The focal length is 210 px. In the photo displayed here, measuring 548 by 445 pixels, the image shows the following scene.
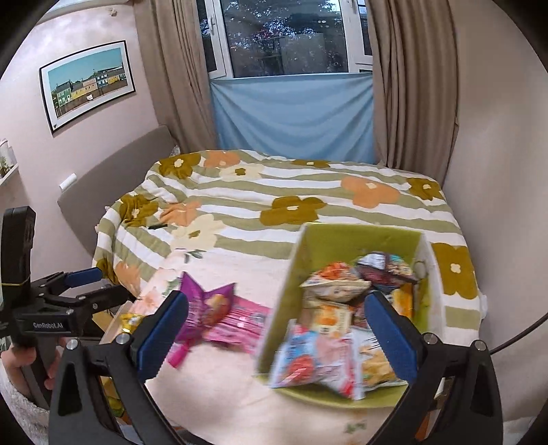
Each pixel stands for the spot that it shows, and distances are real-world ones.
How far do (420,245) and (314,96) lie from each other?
4.290 feet

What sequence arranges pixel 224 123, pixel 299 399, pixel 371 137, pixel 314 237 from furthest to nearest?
1. pixel 224 123
2. pixel 371 137
3. pixel 314 237
4. pixel 299 399

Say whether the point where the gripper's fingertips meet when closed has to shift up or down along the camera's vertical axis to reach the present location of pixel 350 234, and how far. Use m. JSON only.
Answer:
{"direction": "up", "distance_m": 0.036}

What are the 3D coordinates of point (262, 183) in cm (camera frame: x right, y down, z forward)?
(-6.8, -26.8, 110.7)

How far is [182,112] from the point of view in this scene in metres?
1.31

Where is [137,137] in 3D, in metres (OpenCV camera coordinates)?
(-1.083, -0.761, 1.269)

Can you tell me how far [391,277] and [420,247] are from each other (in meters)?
0.11

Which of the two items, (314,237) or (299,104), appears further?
(299,104)

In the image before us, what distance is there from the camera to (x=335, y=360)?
220 millimetres

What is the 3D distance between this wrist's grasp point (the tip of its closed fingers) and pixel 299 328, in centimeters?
18.4

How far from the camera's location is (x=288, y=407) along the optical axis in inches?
10.36

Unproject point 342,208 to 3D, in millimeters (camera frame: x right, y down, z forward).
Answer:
(302, -113, 901)

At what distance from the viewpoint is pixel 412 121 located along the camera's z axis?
96.8cm

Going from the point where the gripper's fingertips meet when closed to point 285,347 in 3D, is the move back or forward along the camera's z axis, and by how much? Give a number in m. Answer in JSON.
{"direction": "forward", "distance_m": 0.126}

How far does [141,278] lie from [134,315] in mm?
490

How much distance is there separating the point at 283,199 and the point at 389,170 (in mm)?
719

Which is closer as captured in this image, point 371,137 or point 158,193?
point 158,193

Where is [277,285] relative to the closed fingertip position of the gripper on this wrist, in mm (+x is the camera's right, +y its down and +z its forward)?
(6, 80, 332)

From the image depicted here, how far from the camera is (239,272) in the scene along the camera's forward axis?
19.77 inches

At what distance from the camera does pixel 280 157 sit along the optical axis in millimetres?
1400

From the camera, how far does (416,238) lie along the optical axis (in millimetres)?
350

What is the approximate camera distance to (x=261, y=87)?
1.26 m

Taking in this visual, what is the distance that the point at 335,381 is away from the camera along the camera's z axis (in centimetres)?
20.4

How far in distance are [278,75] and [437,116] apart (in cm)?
110.7

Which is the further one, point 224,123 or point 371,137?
point 224,123

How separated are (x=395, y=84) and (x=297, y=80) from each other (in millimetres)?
664

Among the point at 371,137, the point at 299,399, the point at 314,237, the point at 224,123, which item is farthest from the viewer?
the point at 224,123
